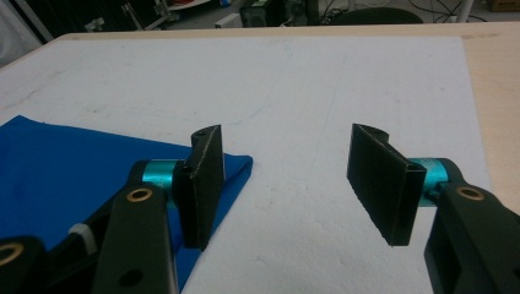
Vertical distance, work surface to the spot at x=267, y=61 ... 0 mm
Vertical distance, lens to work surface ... 174 mm
